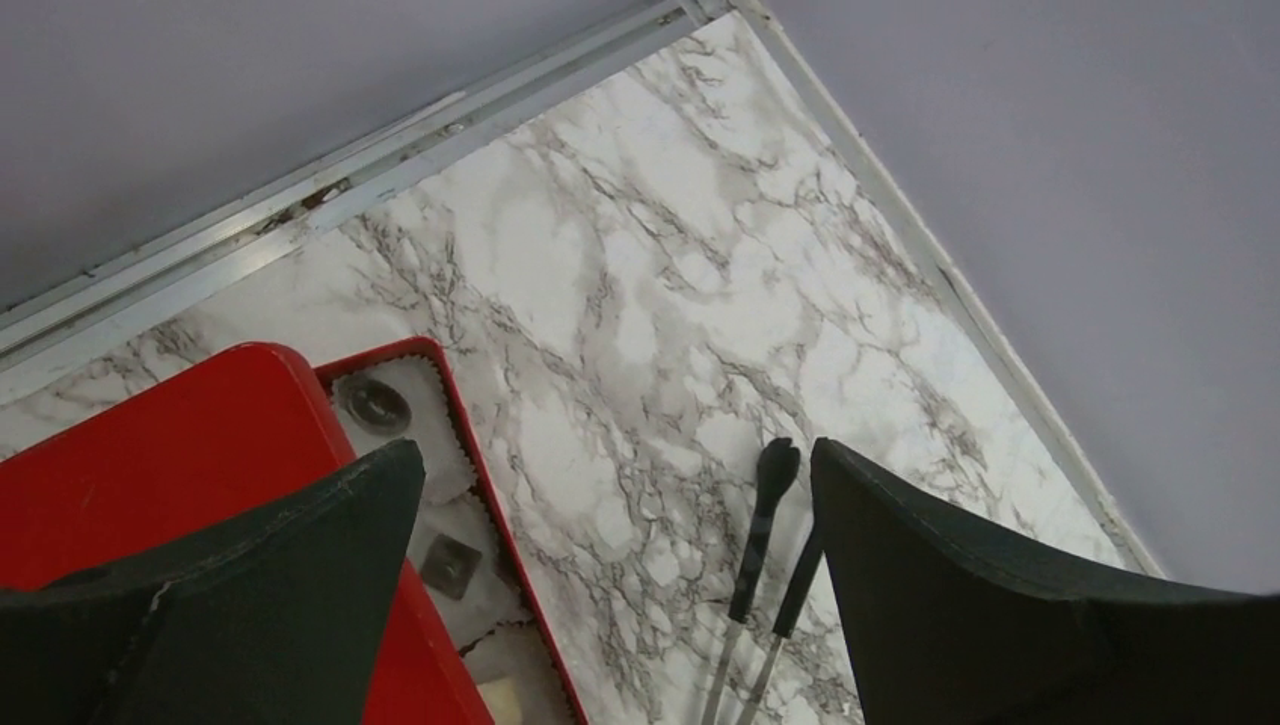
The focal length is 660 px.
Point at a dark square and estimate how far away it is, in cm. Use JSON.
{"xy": [450, 562], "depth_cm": 35.8}
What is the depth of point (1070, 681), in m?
0.06
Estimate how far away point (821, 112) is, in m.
0.56
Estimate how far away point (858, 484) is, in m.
0.12
